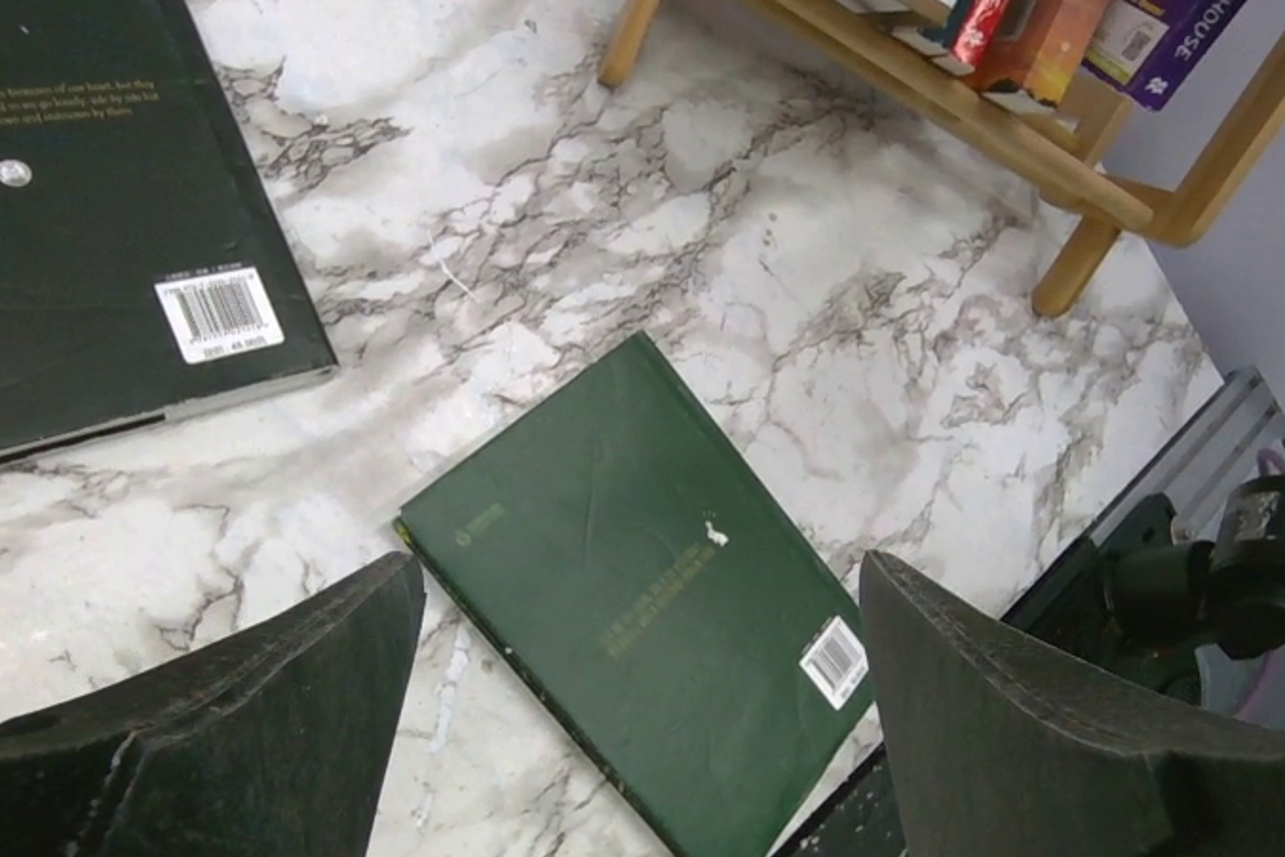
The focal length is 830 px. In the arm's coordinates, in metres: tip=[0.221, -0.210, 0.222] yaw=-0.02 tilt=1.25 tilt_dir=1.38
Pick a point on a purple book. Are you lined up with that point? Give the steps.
Purple book: pixel (1154, 38)
Going straight down, the gripper lands at: (409, 669)
Error right in the image ≈ 0.297 m
Error up in the image ≈ 0.304 m
Image right, in the arm's axes = (cos(yaw), sin(yaw)) = (cos(-0.02), sin(-0.02)) = (1.000, -0.020)
Image up, in the arm's axes = (-sin(yaw), cos(yaw)) = (0.020, 1.000)
Move = error right · image right + error up · image up = 0.297 · (1.000, -0.020) + 0.304 · (0.020, 1.000) = (0.303, 0.298) m
Target = tip + move = (0.221, -0.210) + (0.303, 0.298) = (0.524, 0.088) m
Distance to move = √(0.303² + 0.298²) = 0.425 m
Lined up (within 0.02 m)? 0.425 ≥ 0.02, so no
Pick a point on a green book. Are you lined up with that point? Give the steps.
Green book: pixel (613, 546)
Going straight down, the gripper lands at: (409, 669)
Error right in the image ≈ 0.079 m
Error up in the image ≈ 0.055 m
Image right, in the arm's axes = (cos(yaw), sin(yaw)) = (cos(-0.02), sin(-0.02)) = (1.000, -0.020)
Image up, in the arm's axes = (-sin(yaw), cos(yaw)) = (0.020, 1.000)
Move = error right · image right + error up · image up = 0.079 · (1.000, -0.020) + 0.055 · (0.020, 1.000) = (0.080, 0.053) m
Target = tip + move = (0.221, -0.210) + (0.080, 0.053) = (0.301, -0.157) m
Distance to move = √(0.080² + 0.053²) = 0.096 m
Lined up (within 0.02 m)? 0.096 ≥ 0.02, so no
